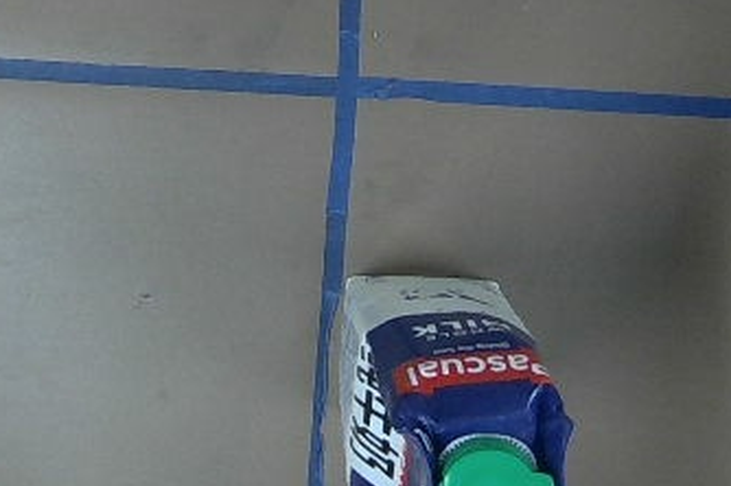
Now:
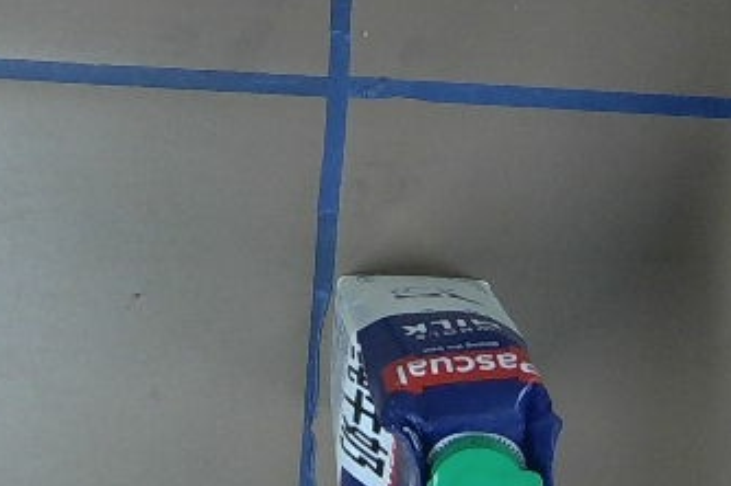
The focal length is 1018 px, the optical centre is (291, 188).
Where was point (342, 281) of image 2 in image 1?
[351, 281]
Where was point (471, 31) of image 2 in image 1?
[481, 32]
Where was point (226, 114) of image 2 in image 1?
[235, 115]
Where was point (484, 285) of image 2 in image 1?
[494, 286]
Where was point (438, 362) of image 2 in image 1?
[449, 363]
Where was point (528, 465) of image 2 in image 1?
[540, 466]
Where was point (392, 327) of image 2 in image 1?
[403, 328]
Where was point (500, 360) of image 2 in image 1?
[511, 361]
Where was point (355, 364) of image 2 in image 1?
[365, 365]
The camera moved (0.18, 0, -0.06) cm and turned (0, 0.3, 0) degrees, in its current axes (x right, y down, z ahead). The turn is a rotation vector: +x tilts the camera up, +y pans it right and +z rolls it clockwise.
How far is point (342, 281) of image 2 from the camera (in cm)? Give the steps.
Same point in image 1: (351, 281)
Lens distortion: small
With the camera's turn undone = (351, 281) rotated by (0, -0.3, 0) degrees = (346, 281)
Parallax in x = 346 − 342 = 4 px, too small to triangulate
Estimated depth ≈ 50.2 cm
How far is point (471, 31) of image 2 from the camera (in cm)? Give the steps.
Same point in image 1: (481, 32)
Lens distortion: small
With the camera's turn undone = (481, 32) rotated by (0, -0.3, 0) degrees = (475, 32)
Parallax in x = 475 − 471 = 4 px, too small to triangulate
Estimated depth ≈ 48.6 cm
